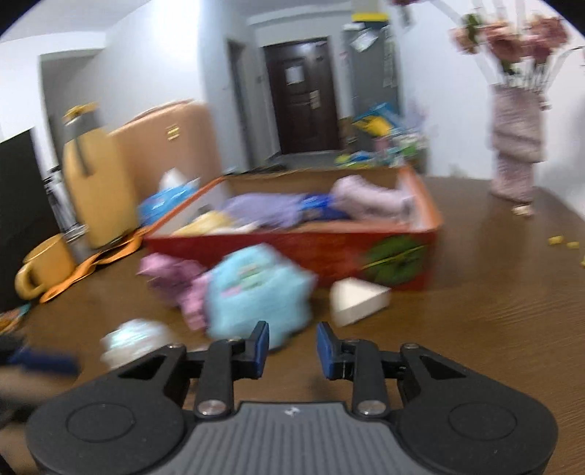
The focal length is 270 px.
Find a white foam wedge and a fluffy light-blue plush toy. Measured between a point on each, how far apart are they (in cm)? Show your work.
White foam wedge: pixel (357, 300), depth ≈ 22.9 cm
Fluffy light-blue plush toy: pixel (256, 292), depth ≈ 21.6 cm
Offset across the image ≈ 8.5 cm
Depth offset = 22.9 - 21.6 = 1.3 cm
Total distance = √(offset across the image² + depth offset²) = √(8.5² + 1.3²) = 8.6 cm
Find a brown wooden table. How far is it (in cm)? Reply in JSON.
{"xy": [475, 329], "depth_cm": 19.8}
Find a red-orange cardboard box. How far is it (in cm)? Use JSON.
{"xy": [293, 249], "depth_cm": 25.4}
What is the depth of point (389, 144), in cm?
201.0
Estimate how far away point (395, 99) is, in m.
2.319
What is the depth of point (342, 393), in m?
0.177
